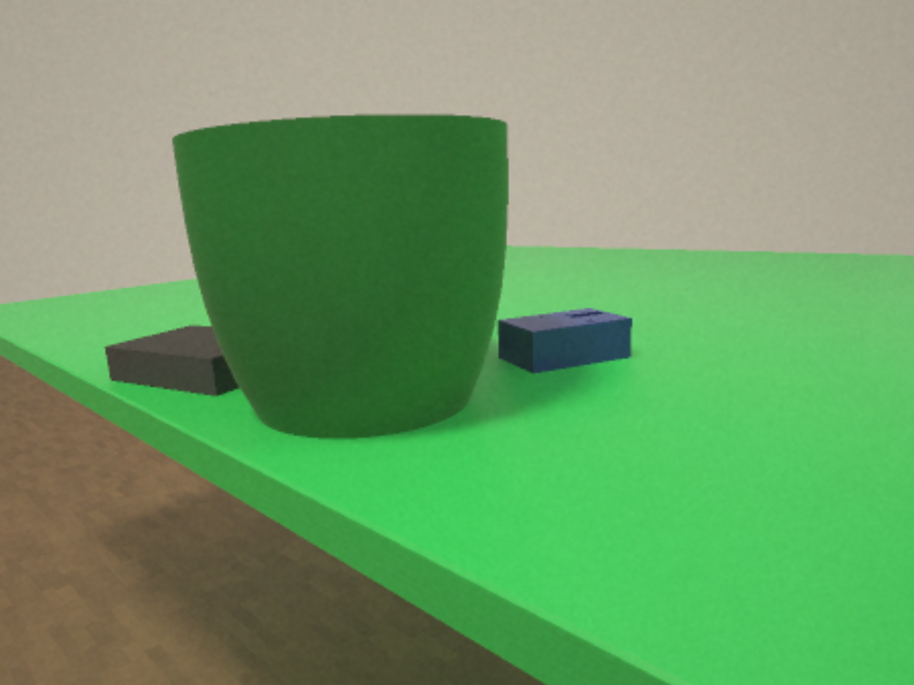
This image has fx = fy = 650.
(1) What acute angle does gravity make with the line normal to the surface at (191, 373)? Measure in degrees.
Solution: 90
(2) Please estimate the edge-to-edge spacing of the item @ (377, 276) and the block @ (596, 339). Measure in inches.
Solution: 2
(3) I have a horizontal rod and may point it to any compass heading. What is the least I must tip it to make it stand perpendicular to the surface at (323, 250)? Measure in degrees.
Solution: 4
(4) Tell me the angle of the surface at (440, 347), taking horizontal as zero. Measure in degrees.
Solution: 76
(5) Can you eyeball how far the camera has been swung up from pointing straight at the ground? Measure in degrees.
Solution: 77
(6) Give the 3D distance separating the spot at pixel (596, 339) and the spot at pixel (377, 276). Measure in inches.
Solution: 10
